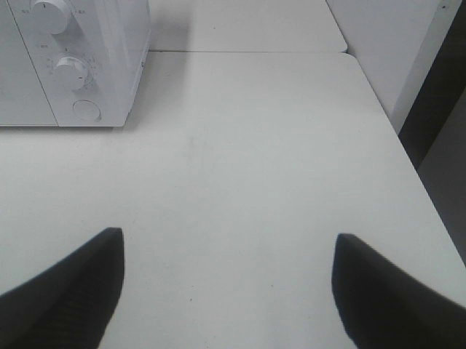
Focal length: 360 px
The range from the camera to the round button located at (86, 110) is 49.0 centimeters.
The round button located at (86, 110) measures 3.4 centimeters across.
